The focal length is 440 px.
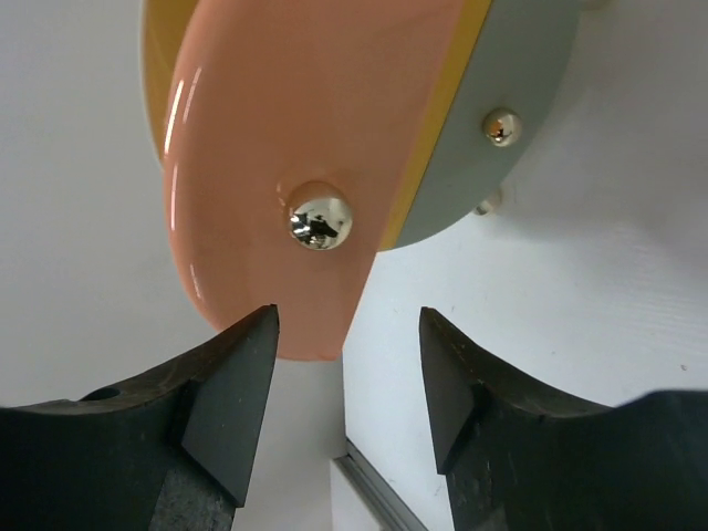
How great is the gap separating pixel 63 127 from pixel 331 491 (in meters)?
0.713

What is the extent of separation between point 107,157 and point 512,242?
0.548 m

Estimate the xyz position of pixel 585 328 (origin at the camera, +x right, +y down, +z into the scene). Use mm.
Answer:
(147, 43, 286)

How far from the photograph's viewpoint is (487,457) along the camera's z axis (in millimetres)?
73

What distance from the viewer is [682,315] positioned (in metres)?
0.231

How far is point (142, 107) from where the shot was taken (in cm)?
60.5

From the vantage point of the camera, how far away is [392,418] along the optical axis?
21.84 inches

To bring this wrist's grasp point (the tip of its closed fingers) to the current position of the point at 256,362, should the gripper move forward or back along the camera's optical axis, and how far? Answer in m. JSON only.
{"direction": "back", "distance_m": 0.027}

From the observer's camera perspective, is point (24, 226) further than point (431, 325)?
Yes

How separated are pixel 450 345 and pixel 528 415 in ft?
0.150

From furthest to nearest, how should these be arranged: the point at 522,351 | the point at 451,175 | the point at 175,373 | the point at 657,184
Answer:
the point at 522,351
the point at 451,175
the point at 657,184
the point at 175,373

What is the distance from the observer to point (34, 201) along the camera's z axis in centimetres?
55.9

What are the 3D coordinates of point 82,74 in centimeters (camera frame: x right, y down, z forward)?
(-37.5, -25.0, 57.2)

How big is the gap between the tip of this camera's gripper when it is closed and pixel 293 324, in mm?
67

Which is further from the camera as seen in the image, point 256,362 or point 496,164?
point 496,164

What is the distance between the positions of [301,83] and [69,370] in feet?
2.030

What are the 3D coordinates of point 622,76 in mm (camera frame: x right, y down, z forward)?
(151, -108, 251)

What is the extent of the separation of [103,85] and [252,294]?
0.557m

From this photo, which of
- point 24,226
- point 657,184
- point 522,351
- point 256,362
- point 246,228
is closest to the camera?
point 256,362

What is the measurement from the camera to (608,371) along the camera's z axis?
27.3 cm

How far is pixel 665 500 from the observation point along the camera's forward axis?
0.112 ft

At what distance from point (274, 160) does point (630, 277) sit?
21.7 cm

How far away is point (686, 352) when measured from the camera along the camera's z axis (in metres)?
0.230

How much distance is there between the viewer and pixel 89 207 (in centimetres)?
58.7

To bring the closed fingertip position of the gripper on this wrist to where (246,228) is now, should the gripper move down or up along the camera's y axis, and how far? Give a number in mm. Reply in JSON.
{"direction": "up", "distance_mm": 33}

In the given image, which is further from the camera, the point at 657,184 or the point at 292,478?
the point at 292,478

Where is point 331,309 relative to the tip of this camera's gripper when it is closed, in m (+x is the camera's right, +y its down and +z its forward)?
(-0.010, 0.004, 0.064)
